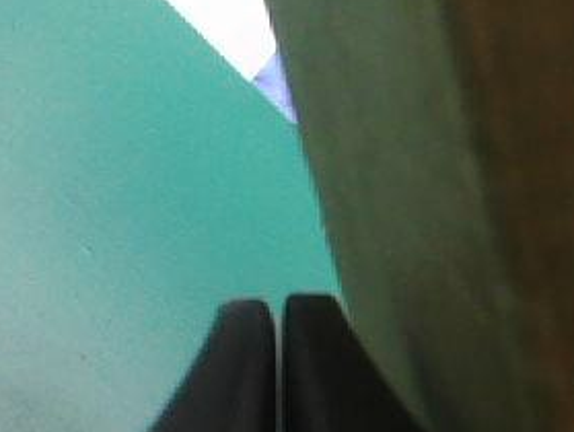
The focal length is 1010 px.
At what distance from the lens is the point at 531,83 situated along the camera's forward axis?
6.4 centimetres

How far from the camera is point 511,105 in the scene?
6.4 centimetres

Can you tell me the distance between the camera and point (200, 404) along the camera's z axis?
9.3 cm

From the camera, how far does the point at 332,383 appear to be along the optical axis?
0.095 meters

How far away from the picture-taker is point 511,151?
6.6cm

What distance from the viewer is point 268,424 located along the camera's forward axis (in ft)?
0.321

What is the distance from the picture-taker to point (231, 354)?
0.101 m

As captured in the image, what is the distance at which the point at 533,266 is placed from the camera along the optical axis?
6.9 cm

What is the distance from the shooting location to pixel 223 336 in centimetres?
10.5
